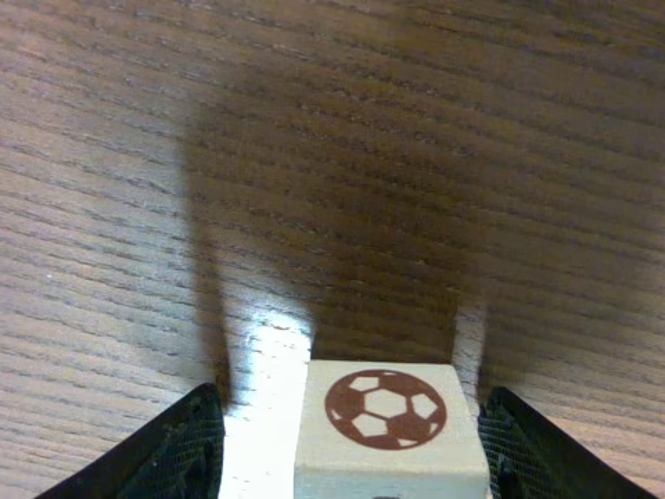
### From this vantage point, how far off is the football block at (388, 430)? Report lengths in centimeters. A rough figure will do. Tell me briefly.
About 7 cm.

### Can you tell if pixel (47, 441) is closer to the camera than the table at (531, 165)?
no

### Please tell me the depth of pixel (122, 42) as seen from the camera. Report lengths in centimeters. A rough figure will do. Tell me briefly.
About 8 cm.

